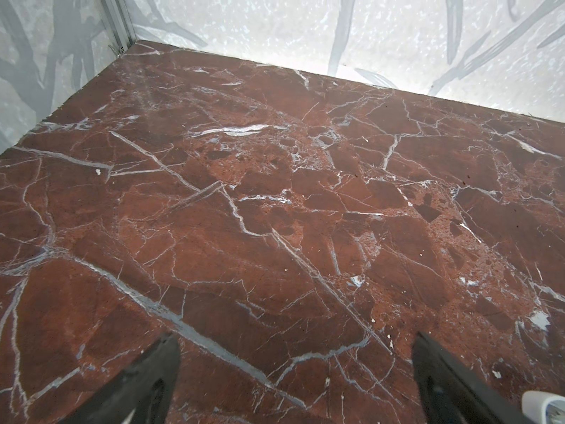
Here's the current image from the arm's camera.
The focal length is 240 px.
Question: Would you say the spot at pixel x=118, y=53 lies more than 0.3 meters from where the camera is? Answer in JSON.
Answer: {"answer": true}

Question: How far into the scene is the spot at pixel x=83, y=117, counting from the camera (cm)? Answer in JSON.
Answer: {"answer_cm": 30.4}

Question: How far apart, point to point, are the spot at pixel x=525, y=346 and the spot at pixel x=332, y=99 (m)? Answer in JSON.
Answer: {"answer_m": 0.361}

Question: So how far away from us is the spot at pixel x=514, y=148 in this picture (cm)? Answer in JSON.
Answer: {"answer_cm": 35.9}

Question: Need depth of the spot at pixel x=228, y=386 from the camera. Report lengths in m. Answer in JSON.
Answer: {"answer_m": 0.165}

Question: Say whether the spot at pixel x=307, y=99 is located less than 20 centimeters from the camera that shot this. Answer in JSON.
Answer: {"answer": false}

